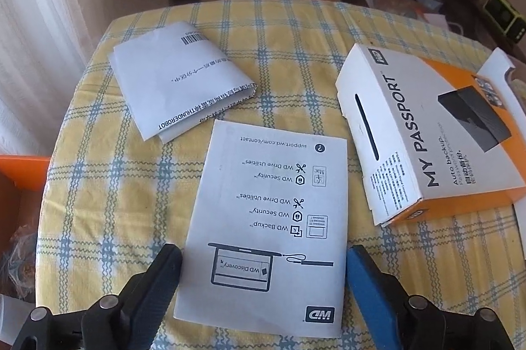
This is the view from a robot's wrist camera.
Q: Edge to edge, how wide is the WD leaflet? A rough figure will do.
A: 8 centimetres
